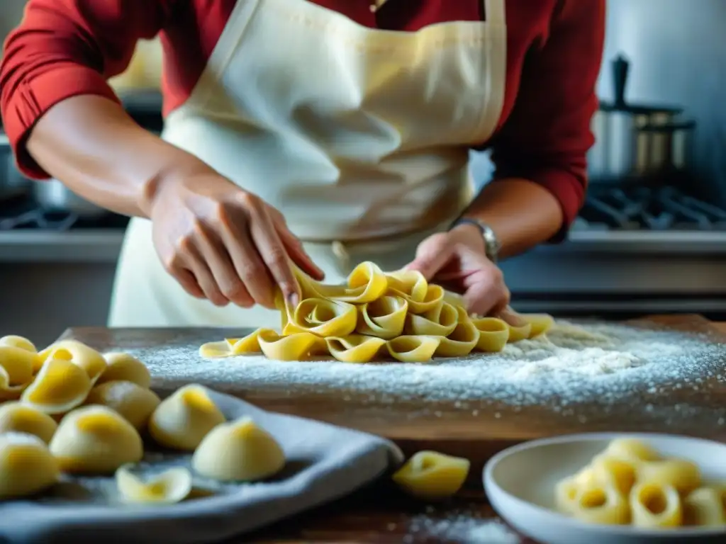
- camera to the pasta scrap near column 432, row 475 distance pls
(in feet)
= 3.4
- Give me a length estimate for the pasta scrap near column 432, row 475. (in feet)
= 0.2
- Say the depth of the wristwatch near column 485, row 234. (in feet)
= 5.2
